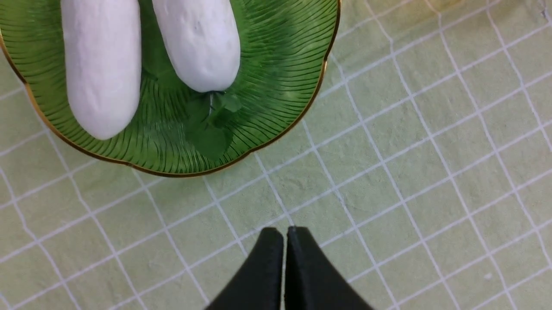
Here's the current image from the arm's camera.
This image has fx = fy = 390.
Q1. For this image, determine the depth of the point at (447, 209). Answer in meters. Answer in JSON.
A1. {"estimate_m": 0.35}

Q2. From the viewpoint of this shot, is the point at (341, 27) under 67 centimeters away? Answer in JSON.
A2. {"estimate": true}

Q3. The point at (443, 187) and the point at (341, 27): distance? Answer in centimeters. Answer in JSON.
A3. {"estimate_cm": 17}

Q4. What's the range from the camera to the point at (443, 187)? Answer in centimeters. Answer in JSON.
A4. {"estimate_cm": 35}

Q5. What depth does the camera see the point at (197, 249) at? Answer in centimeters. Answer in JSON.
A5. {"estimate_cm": 33}

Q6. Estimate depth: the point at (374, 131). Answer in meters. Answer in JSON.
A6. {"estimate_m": 0.34}

